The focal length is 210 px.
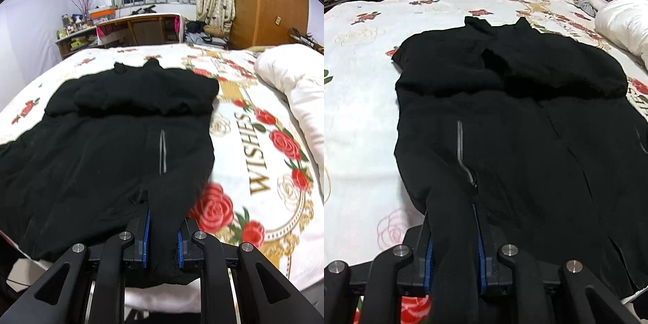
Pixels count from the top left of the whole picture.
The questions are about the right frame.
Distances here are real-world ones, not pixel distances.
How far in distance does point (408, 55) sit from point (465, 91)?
0.15 metres

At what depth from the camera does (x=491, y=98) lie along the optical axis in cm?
35.2

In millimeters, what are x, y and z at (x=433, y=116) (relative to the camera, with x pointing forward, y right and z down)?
(309, -78, -69)

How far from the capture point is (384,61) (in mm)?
451

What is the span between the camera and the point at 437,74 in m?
0.34

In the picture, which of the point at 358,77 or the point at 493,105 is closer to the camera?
the point at 493,105

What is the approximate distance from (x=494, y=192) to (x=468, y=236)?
14.2 centimetres

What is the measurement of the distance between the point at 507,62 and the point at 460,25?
448 mm

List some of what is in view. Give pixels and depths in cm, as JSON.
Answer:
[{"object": "jacket", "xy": [512, 123], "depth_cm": 32.2}]

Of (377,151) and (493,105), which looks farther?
(493,105)

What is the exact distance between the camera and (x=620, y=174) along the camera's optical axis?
28.6cm

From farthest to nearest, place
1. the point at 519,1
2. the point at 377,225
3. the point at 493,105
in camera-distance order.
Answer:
the point at 519,1
the point at 493,105
the point at 377,225

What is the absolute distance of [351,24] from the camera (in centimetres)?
61.7

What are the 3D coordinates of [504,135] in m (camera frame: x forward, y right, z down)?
(0.306, 0.027, -0.039)

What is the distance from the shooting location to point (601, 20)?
752mm

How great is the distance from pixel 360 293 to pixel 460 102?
1.031 feet

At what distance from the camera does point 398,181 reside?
0.27 metres

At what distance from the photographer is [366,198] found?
252 millimetres
